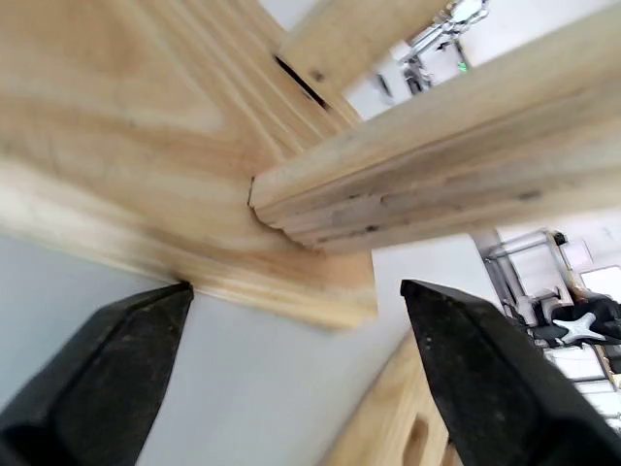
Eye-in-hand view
Operator: Estimate the distance between the camera and the surface at column 166, row 213. Measure in m. Just the number.
Robot: 0.081
Operator: Estimate the distance between the camera and the surface at column 425, row 330. Measure in m. Just the number.
Robot: 0.083
Operator: Estimate the distance between the camera and the surface at column 147, row 287. Measure in m. Just the number.
Robot: 0.085
Operator: Estimate the distance between the camera and the surface at column 330, row 203. Measure in m. Just the number.
Robot: 0.086
